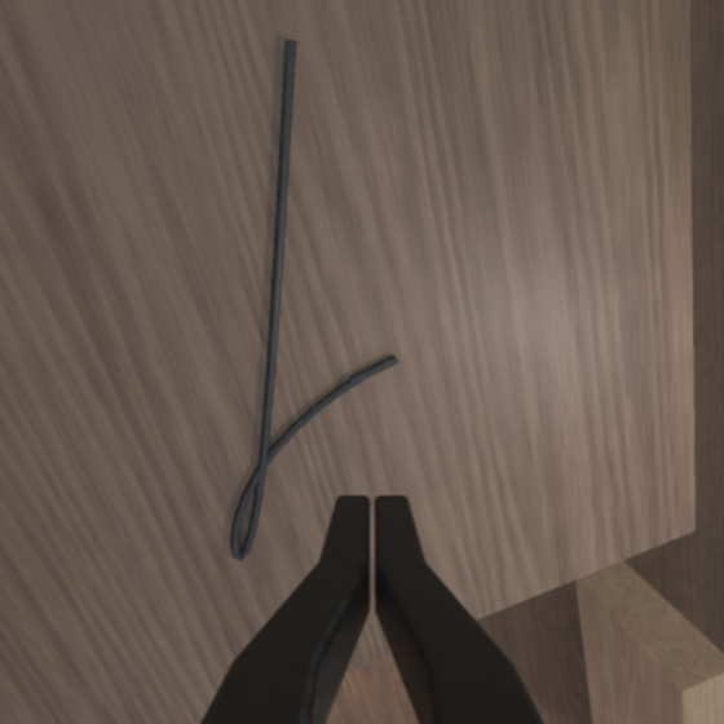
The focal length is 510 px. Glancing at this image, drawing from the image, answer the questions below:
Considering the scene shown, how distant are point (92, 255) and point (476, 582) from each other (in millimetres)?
415

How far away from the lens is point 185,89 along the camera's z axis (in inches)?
11.86

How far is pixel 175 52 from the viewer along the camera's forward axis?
0.294 m

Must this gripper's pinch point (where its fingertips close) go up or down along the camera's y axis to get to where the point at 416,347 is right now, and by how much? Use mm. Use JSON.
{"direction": "up", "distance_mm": 52}

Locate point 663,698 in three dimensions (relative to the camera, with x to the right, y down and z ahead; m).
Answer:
(0.695, 0.776, 1.171)

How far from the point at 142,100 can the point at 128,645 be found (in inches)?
15.69

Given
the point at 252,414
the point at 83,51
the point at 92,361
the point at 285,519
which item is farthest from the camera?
the point at 285,519

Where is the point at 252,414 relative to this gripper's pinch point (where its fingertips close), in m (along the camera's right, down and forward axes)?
(-0.082, -0.003, 0.240)

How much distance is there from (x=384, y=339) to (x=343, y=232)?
0.274 feet

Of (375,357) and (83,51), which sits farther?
(375,357)

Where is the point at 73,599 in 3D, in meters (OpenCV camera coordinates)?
(-0.217, 0.178, 0.382)

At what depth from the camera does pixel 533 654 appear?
1498 millimetres

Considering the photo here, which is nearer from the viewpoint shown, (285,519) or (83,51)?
(83,51)

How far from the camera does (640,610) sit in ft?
4.204

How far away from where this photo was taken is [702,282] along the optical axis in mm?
1241

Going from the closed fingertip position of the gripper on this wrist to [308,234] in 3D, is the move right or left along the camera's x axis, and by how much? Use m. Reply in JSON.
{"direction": "left", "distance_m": 0.039}

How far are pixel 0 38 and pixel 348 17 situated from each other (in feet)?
0.634

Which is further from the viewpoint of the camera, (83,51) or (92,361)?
(92,361)

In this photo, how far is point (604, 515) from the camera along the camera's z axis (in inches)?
19.03

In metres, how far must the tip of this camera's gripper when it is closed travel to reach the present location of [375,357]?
0.253

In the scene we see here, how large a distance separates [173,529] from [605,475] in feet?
1.237

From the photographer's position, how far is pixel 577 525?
1.572ft

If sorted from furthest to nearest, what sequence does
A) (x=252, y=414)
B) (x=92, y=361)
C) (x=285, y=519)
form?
1. (x=285, y=519)
2. (x=252, y=414)
3. (x=92, y=361)

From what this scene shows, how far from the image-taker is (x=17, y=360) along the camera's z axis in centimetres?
32.4

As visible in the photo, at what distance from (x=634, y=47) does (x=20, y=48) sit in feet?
1.275

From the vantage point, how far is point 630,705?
1.349m

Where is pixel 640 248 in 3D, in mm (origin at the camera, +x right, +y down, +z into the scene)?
(222, -90, 406)
